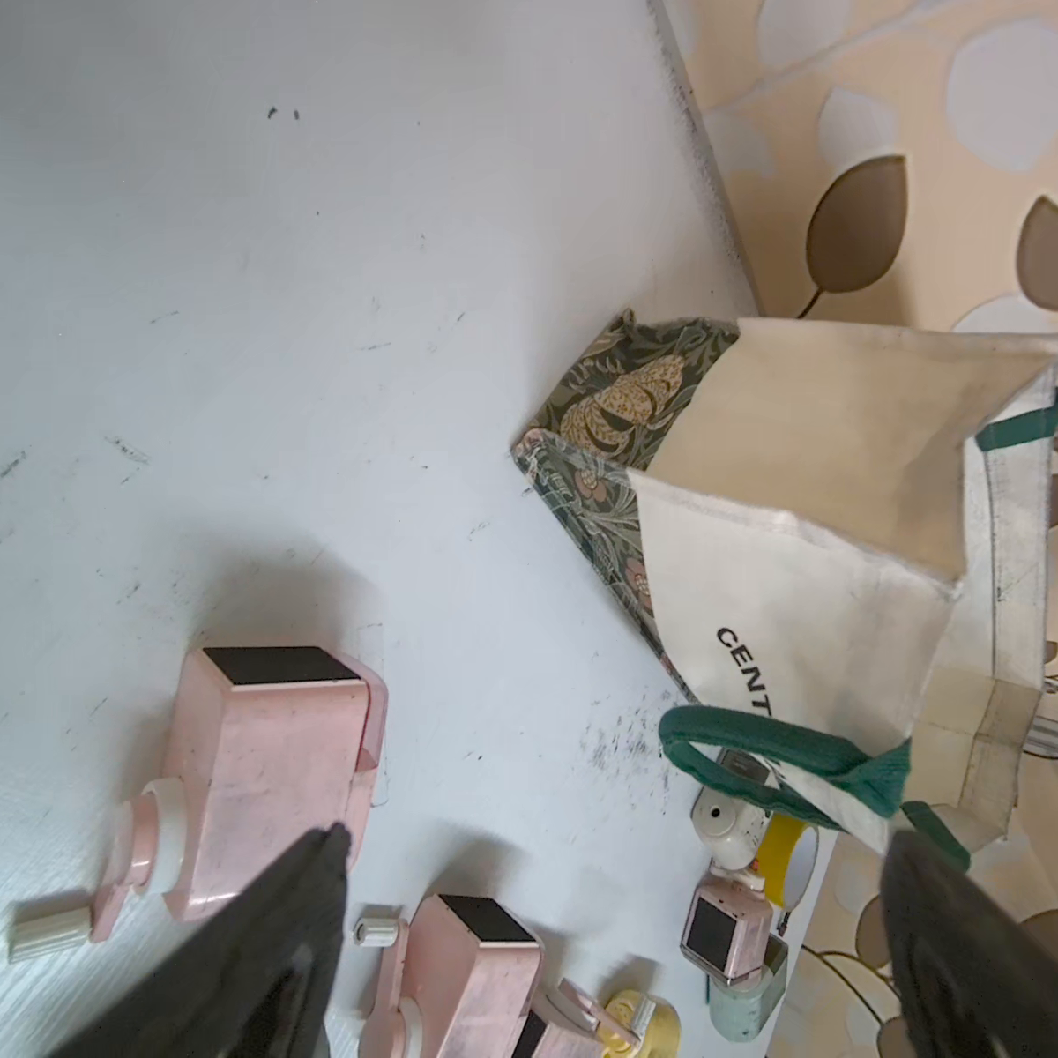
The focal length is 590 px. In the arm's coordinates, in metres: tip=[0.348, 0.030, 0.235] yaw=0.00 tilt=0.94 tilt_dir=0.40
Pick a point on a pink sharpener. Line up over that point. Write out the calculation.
Pink sharpener: pixel (273, 751)
Going straight down, the gripper lands at: (181, 617)
Offset right in the image ≈ 0.009 m
Offset up in the image ≈ -0.038 m
Image right, in the arm's axes = (cos(yaw), sin(yaw)) = (cos(0.00), sin(0.00)) = (1.000, 0.000)
Image up, in the arm's axes = (-sin(yaw), cos(yaw)) = (0.000, 1.000)
Move = offset right × image right + offset up × image up = 0.009 × (1.000, 0.000) + (-0.038) × (0.000, 1.000) = (0.009, -0.038) m
Goal = tip + move = (0.348, 0.030) + (0.009, -0.038) = (0.357, -0.008) m
Distance to move = √(0.009² + (-0.038)²) = 0.039 m
Lined up before the move (within 0.02 m)? 0.039 ≥ 0.02, so no
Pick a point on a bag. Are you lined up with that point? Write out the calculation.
Bag: pixel (755, 468)
Going straight down, the gripper lands at: (181, 617)
Offset right in the image ≈ 0.170 m
Offset up in the image ≈ 0.050 m
Image right, in the arm's axes = (cos(yaw), sin(yaw)) = (cos(0.00), sin(0.00)) = (1.000, 0.000)
Image up, in the arm's axes = (-sin(yaw), cos(yaw)) = (0.000, 1.000)
Move = offset right × image right + offset up × image up = 0.170 × (1.000, 0.000) + 0.050 × (0.000, 1.000) = (0.170, 0.050) m
Goal = tip + move = (0.348, 0.030) + (0.170, 0.050) = (0.518, 0.080) m
Distance to move = √(0.170² + 0.050²) = 0.177 m
Lined up (within 0.02 m)? 0.177 ≥ 0.02, so no
